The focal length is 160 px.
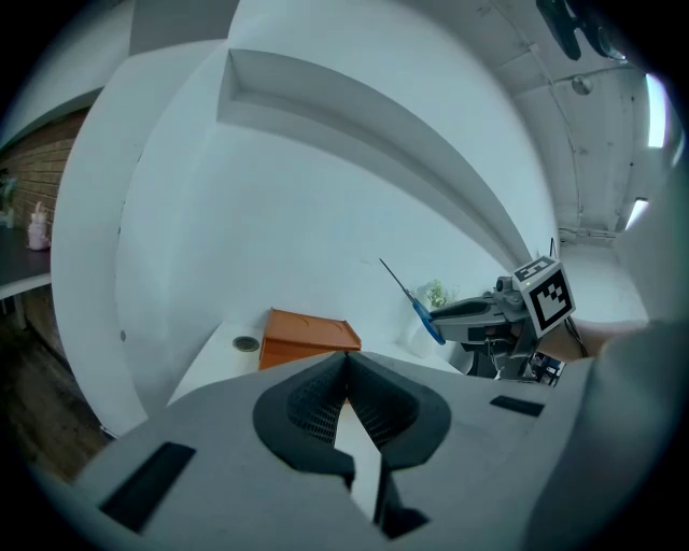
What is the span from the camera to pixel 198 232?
0.362 m

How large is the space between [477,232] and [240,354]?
1.175 meters

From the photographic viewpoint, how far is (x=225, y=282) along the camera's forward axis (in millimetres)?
411

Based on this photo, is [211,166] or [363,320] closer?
[211,166]

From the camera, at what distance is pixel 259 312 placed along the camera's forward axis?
1.504 ft

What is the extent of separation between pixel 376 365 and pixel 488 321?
0.170 meters

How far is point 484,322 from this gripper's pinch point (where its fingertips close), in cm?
16.7

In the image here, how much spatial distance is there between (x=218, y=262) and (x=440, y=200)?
2.869ft

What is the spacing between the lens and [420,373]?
73mm

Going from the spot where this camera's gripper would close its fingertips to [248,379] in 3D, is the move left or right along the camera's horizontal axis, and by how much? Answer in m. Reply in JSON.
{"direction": "left", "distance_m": 0.057}

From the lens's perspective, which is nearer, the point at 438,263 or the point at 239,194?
the point at 239,194

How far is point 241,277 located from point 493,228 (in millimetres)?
1361

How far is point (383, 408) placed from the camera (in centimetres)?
6.9

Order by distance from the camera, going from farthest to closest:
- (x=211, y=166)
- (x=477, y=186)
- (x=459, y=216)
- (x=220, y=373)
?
1. (x=459, y=216)
2. (x=477, y=186)
3. (x=211, y=166)
4. (x=220, y=373)

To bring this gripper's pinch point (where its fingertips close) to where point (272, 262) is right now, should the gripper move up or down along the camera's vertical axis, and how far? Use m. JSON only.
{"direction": "up", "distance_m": 0.089}

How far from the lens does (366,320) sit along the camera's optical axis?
0.593 meters

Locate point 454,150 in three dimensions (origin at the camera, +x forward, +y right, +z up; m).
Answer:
(0.415, 0.375, 0.428)

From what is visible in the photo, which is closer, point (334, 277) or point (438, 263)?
point (334, 277)

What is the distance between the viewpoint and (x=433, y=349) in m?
0.593

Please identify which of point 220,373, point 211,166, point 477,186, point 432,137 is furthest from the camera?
point 477,186

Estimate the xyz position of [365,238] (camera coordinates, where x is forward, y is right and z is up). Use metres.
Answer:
(0.537, 0.066, 0.121)

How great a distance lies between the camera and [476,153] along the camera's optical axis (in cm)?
45.5

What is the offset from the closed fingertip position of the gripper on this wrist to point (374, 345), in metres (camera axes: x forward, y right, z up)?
(0.477, 0.100, -0.221)

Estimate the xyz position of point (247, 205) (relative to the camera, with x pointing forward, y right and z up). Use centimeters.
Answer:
(39.8, -27.8, 19.6)

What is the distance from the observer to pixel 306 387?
0.067m

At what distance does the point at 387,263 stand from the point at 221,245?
1.767ft

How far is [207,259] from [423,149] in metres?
0.806
